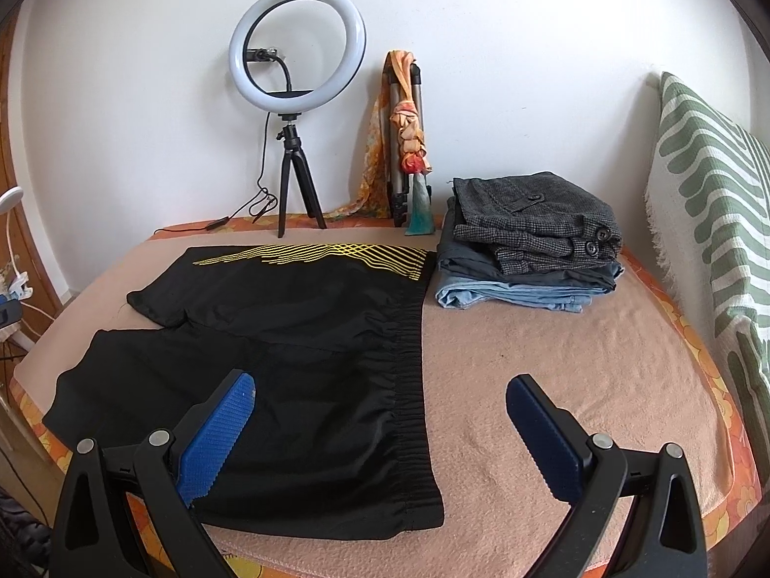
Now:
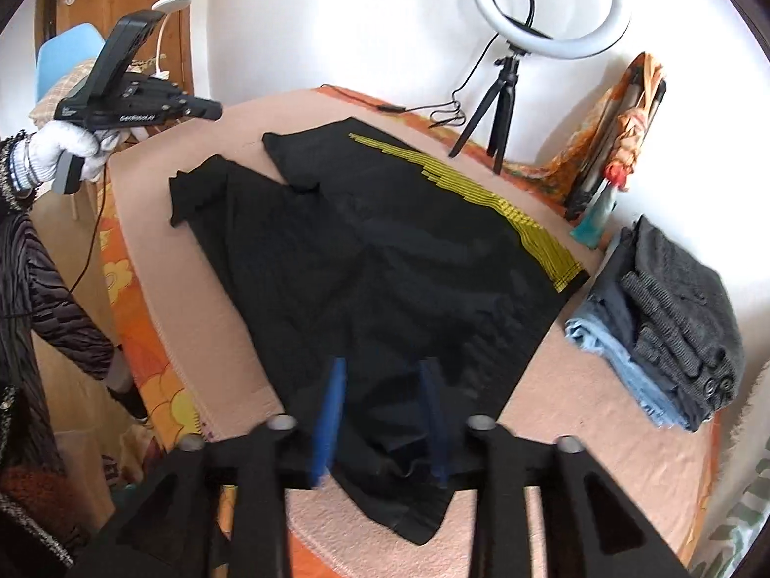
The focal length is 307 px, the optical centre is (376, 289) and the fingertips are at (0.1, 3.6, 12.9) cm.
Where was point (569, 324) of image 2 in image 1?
[438, 297]
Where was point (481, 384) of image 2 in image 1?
[391, 382]
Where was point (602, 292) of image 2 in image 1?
[445, 255]
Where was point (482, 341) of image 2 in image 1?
[373, 353]
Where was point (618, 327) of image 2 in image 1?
[479, 270]
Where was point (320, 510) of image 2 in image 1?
[337, 554]
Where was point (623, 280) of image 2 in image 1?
[455, 233]
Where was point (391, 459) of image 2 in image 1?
[363, 479]
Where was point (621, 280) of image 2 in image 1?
[454, 235]
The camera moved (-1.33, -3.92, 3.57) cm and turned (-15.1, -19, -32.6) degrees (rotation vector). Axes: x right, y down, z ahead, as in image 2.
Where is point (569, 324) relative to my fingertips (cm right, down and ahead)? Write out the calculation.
Match in image 1: (438, 297)
Lens distortion: too large to triangulate
Estimated depth ≈ 25.6 cm
Right of the camera ≈ 18.9 cm
Down from the camera ≈ 3.4 cm
From the fingertips = (right, down, depth) - fingertips = (18.9, 3.4, 25.6) - (0.1, 3.6, 12.9) = (18.8, -0.2, 12.7) cm
Between the fingers? no
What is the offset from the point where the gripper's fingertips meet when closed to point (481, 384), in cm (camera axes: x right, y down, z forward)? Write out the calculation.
Match in image 1: (391, 382)
Lens distortion: too large to triangulate
Estimated depth ≈ 21.0 cm
Right of the camera ≈ 7.7 cm
Down from the camera ≈ 7.1 cm
From the fingertips = (right, down, depth) - fingertips = (7.7, 7.1, 21.0) - (0.1, 3.6, 12.9) = (7.6, 3.5, 8.1) cm
Between the fingers? no
